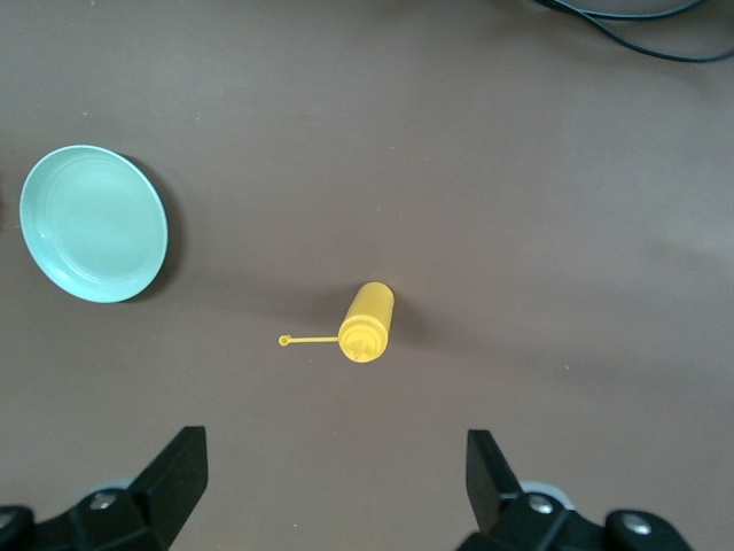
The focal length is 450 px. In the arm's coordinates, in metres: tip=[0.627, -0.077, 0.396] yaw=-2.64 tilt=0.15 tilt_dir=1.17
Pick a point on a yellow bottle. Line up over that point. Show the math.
Yellow bottle: at (362, 335)
Where the gripper would land: (394, 260)
Offset right in the image ≈ -0.021 m
Offset up in the image ≈ -0.045 m
Image right, in the arm's axes = (cos(yaw), sin(yaw)) = (cos(-2.64), sin(-2.64)) = (-0.877, -0.481)
Image up, in the arm's axes = (-sin(yaw), cos(yaw)) = (0.481, -0.877)
Move = offset right × image right + offset up × image up = -0.021 × (-0.877, -0.481) + (-0.045) × (0.481, -0.877) = (-0.003, 0.050) m
New position = tip + move = (0.627, -0.077) + (-0.003, 0.050) = (0.624, -0.027) m
Distance to move = √((-0.003)² + 0.050²) = 0.050 m
Lined up before moving (within 0.02 m)? 0.050 ≥ 0.02, so no
